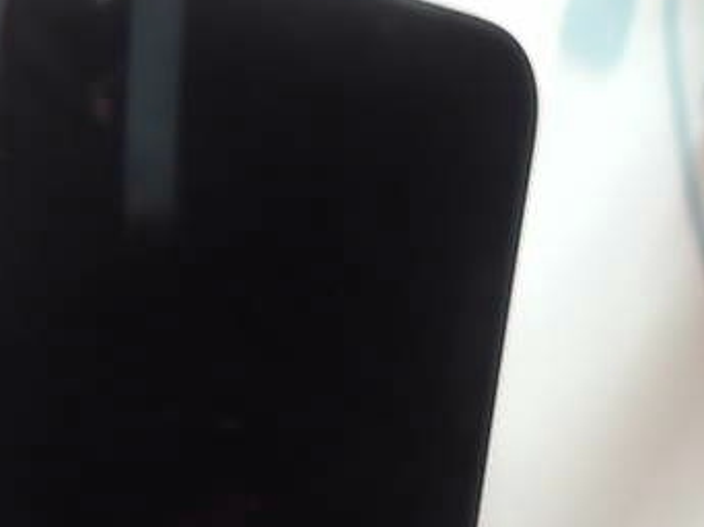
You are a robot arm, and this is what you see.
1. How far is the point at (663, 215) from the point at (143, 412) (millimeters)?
114 millimeters.
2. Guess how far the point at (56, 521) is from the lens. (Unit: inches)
4.2 inches.
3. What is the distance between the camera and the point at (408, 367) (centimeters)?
13.8 centimeters.
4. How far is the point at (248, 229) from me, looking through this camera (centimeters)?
11.5 centimeters.
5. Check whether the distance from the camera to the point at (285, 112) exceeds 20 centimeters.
No.
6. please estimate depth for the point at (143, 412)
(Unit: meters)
0.111 meters.
